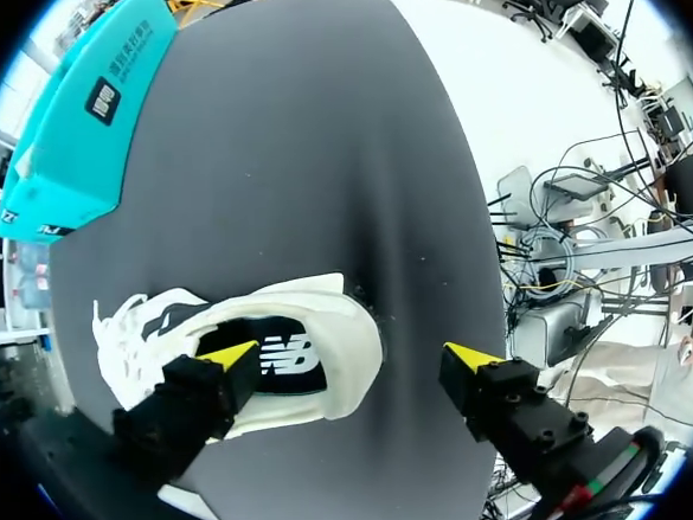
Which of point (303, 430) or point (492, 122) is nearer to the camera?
point (303, 430)

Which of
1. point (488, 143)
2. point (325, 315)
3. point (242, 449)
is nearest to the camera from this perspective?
point (325, 315)

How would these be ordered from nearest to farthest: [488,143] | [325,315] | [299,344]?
[325,315] < [299,344] < [488,143]

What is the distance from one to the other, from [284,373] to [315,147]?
192 millimetres

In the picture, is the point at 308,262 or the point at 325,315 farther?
the point at 308,262

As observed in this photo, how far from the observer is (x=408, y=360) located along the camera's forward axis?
7.94 inches

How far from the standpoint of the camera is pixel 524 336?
76.0cm

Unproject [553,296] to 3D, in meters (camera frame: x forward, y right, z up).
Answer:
(0.713, 0.803, -0.146)

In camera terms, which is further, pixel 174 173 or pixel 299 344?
pixel 174 173

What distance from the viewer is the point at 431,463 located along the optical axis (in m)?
0.19

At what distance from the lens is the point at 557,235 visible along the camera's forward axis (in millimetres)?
660

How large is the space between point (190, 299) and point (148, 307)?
0.04m

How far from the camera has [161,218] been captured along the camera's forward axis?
206 millimetres

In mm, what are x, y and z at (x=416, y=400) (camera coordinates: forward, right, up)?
(199, 64, -131)

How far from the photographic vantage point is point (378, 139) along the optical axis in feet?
0.71

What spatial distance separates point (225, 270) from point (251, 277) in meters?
0.03

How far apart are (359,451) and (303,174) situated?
27.2 centimetres

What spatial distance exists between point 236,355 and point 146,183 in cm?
25.7

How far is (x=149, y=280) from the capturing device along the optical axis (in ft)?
0.66

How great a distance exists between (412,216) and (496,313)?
0.13 m

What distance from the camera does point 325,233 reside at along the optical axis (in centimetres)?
20.8

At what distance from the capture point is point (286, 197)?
0.689ft

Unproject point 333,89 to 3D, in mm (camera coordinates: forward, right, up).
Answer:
(220, -15, 181)
